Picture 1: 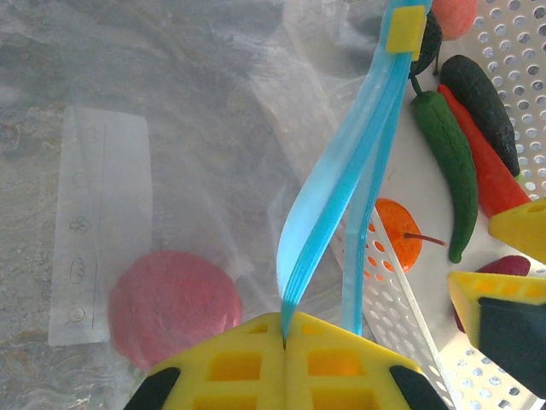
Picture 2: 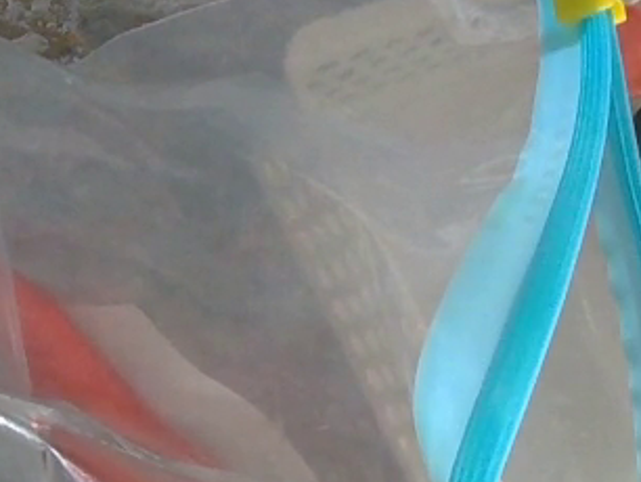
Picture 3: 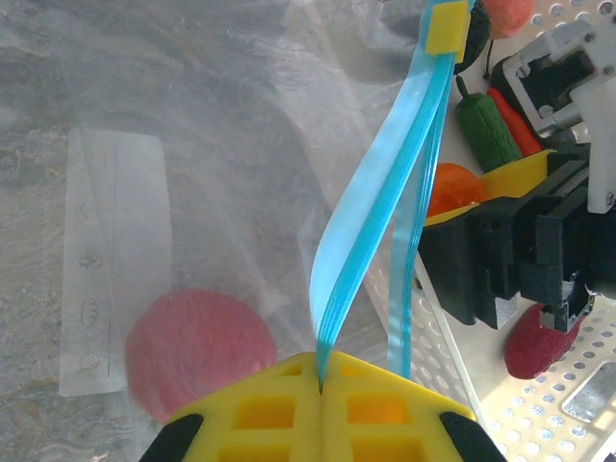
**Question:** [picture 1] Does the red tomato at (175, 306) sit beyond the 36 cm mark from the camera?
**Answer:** nope

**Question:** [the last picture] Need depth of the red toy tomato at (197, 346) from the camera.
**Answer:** 22.0 cm

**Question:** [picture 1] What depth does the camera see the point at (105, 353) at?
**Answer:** 20.3 cm

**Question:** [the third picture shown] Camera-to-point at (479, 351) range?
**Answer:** 31.2 cm

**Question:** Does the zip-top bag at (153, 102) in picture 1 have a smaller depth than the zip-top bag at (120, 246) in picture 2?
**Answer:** yep

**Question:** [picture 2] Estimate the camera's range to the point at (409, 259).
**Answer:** 35.6 cm

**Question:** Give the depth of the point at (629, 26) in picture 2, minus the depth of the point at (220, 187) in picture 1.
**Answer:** 15.7 cm

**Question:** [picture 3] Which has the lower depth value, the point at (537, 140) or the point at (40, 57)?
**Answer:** the point at (40, 57)

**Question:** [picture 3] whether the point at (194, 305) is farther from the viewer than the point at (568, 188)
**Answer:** yep

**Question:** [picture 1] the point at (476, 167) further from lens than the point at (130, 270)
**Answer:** yep

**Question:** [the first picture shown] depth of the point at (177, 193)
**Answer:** 22.0 cm

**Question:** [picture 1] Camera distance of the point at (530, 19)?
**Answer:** 27.9 cm

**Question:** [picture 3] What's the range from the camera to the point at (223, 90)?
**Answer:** 22.5 cm

